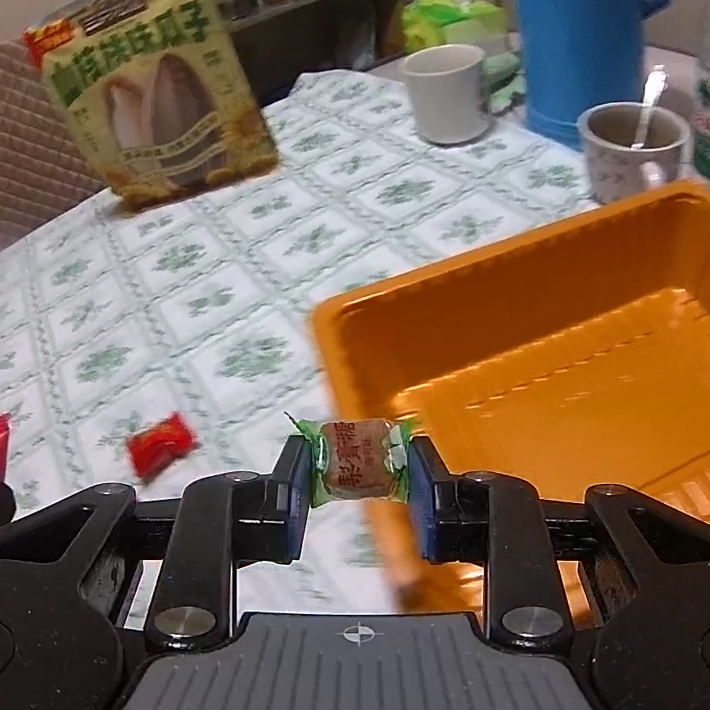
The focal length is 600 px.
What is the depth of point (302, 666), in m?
0.051
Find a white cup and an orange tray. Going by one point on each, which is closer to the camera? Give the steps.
White cup: pixel (440, 76), depth ≈ 52.6 cm
Orange tray: pixel (643, 341), depth ≈ 34.4 cm
Depths: 34.4 < 52.6
Closer to the camera: orange tray
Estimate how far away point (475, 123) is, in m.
0.566
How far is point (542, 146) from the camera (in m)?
0.538
